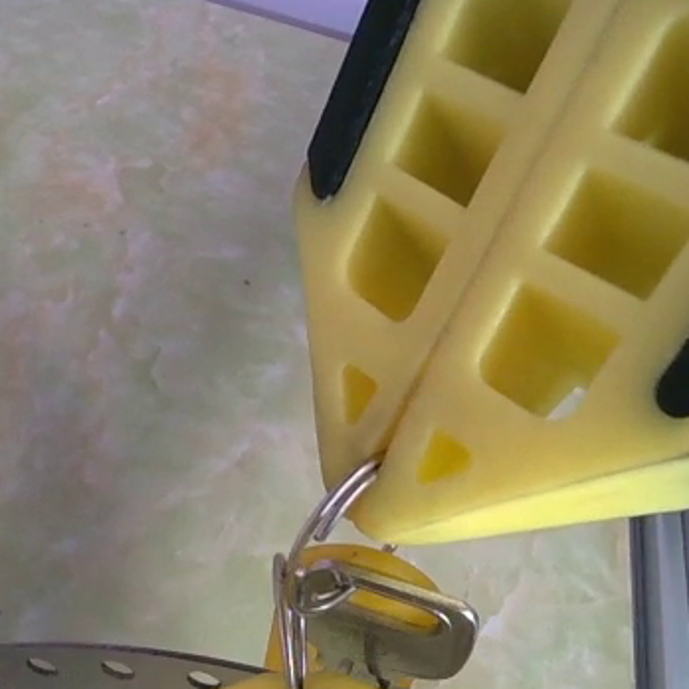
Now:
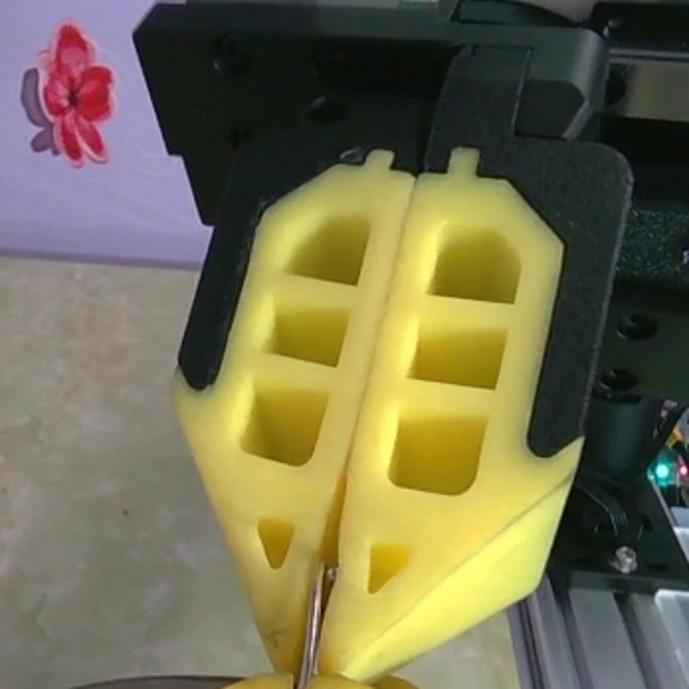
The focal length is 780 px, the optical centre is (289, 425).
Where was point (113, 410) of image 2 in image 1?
[241, 173]
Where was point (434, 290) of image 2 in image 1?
moved
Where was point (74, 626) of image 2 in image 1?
[186, 386]
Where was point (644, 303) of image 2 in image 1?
moved
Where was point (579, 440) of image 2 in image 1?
moved
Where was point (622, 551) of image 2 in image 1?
out of view
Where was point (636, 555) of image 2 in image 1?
out of view
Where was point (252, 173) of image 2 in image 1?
moved
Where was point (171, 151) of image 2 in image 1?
moved
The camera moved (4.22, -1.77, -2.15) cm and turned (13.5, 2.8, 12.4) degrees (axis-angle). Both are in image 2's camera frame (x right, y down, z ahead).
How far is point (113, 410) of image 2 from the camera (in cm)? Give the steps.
Match in image 1: (241, 173)
Lens distortion: small
With the camera's turn undone = (241, 173) rotated by (-13.5, -2.8, -12.4) degrees = (174, 382)
Disparity in x = 174 − 113 = 61 px
Pixels from centre = 174 − 289 = -115 px
Depth = (focal length × move right − pixels from centre × move ahead) ÷ disparity = (780 × 4.22 − (-115) × (-2.15)) ÷ 61 = (3291.6 − 247.25) ÷ 61 = 3044.35 ÷ 61 = 49.9 cm
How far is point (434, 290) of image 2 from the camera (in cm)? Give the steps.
Match in image 1: it moved, so can't triangulate
Estimated depth ≈ 10.2 cm
